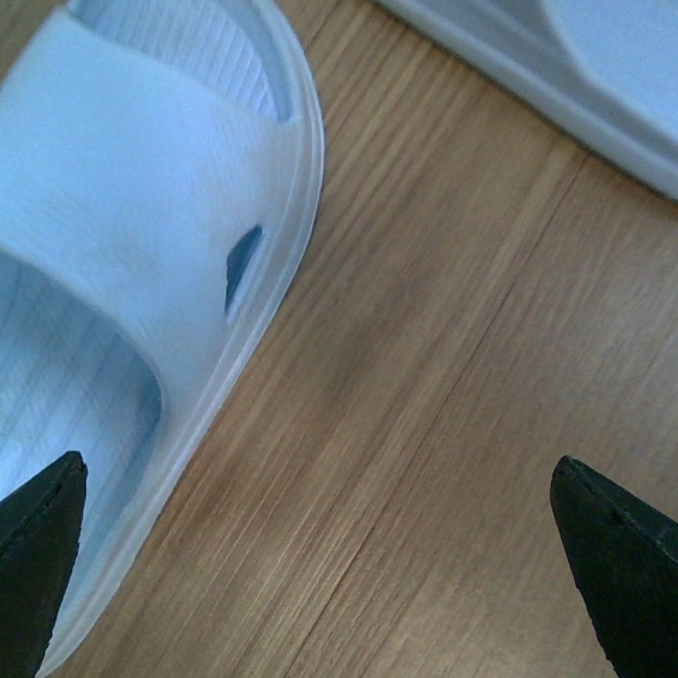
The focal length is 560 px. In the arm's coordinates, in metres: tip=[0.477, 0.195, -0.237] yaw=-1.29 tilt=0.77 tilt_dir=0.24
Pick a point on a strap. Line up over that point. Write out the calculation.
Strap: at (89, 184)
Where the gripper would land: (284, 477)
Error right in the picture ~ -0.049 m
Error up in the picture ~ 0.063 m
Picture right, in the arm's axes = (cos(yaw), sin(yaw)) = (cos(-1.29), sin(-1.29)) = (0.277, -0.961)
Picture up, in the arm's axes = (-sin(yaw), cos(yaw)) = (0.961, 0.277)
Move = error right * picture right + error up * picture up = -0.049 * (0.277, -0.961) + 0.063 * (0.961, 0.277) = (0.047, 0.065) m
Goal = tip + move = (0.477, 0.195) + (0.047, 0.065) = (0.524, 0.260) m
Distance to move = sqrt(0.047**2 + 0.065**2) = 0.080 m
Lined up before the move (within 0.02 m)? 0.080 >= 0.02, so no
